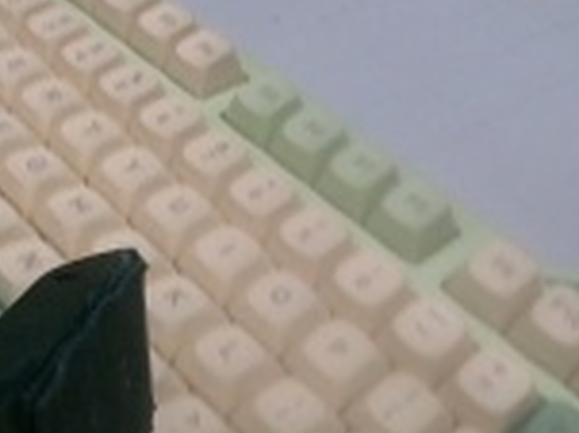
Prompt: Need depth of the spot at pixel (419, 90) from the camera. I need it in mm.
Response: Somewhere near 331 mm.

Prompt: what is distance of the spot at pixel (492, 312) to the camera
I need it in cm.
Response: About 19.3 cm from the camera.

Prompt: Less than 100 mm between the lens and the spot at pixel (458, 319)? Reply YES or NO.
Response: NO

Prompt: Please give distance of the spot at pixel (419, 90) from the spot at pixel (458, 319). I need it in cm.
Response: The distance is about 16.2 cm.

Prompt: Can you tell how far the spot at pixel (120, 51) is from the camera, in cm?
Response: The spot at pixel (120, 51) sits about 26.5 cm away.

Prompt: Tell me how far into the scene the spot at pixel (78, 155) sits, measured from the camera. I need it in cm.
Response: 22.4 cm or so.

